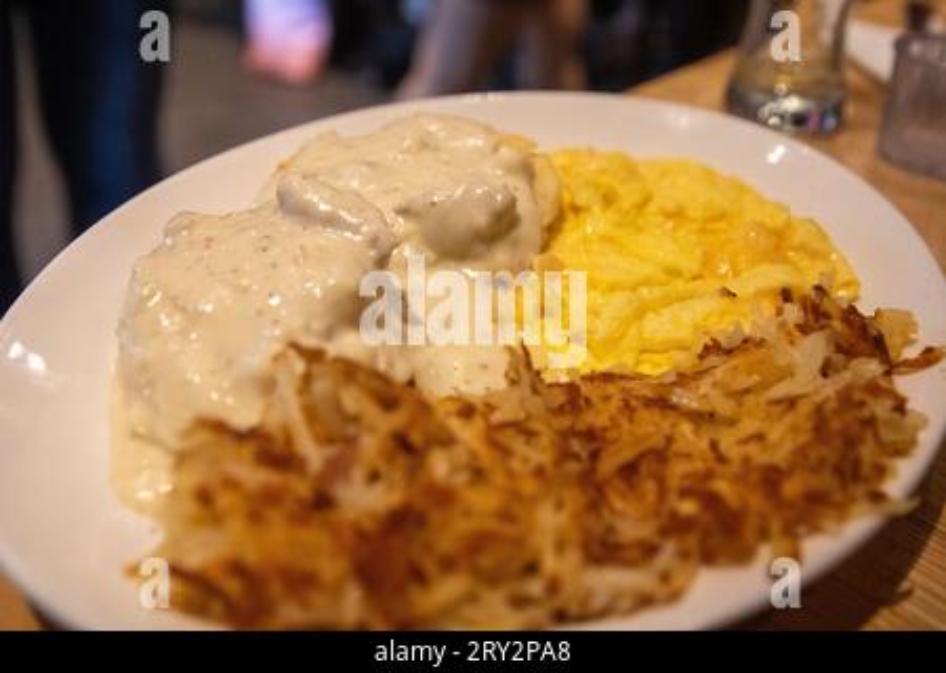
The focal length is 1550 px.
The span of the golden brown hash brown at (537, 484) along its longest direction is two hundred three millimetres.
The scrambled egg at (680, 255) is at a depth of five hundred forty-eight millimetres.
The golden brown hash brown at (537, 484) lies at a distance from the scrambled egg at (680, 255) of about one hundred sixty-two millimetres.
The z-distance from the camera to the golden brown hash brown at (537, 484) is four hundred eleven millimetres.
